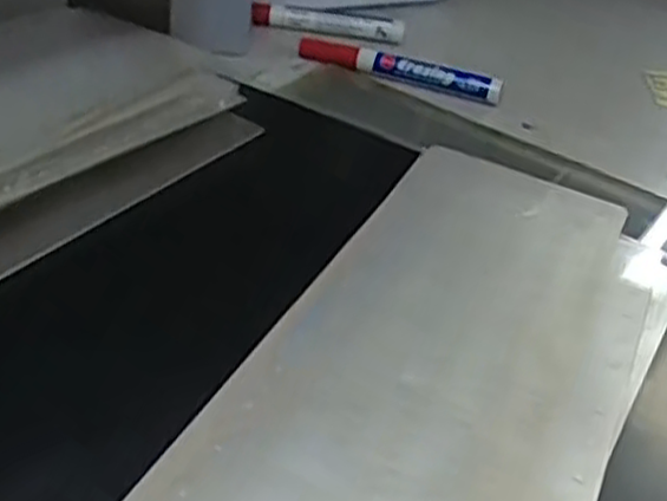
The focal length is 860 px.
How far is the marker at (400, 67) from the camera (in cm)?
57.0
